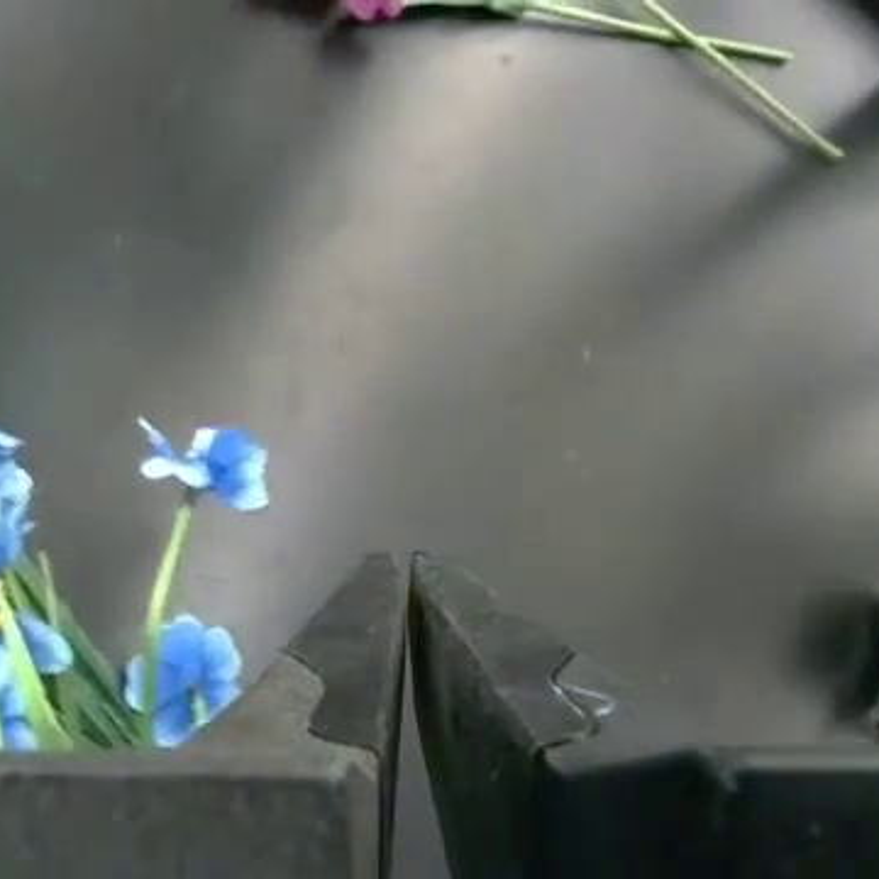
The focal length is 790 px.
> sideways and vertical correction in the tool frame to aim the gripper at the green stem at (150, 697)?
6.3 centimetres left, then 9.0 centimetres down
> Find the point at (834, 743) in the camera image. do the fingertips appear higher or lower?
higher
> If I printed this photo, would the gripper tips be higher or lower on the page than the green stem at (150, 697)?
higher
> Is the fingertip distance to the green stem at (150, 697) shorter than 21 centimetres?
yes
